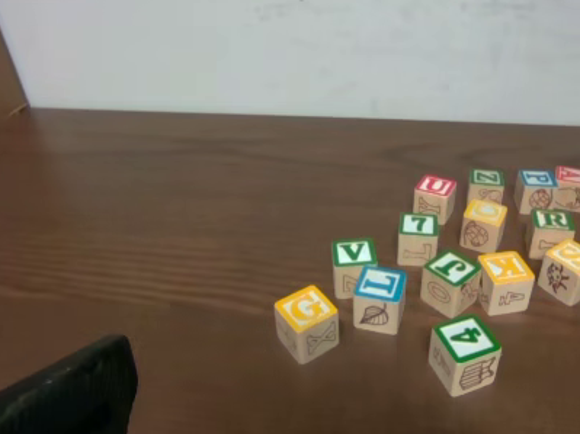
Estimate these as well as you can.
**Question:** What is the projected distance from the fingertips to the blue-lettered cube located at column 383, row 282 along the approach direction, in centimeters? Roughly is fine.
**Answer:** Close to 18 cm.

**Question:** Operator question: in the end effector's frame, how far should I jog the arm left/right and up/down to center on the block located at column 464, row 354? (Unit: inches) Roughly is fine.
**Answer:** Move the gripper 2 in to the right and 5 in down.

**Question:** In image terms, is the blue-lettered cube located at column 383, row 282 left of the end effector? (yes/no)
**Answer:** No.

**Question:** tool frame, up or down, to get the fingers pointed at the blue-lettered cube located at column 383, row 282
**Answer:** You'd move down.

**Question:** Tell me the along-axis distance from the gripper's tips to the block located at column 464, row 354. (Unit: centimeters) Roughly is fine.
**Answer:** 12 cm more.

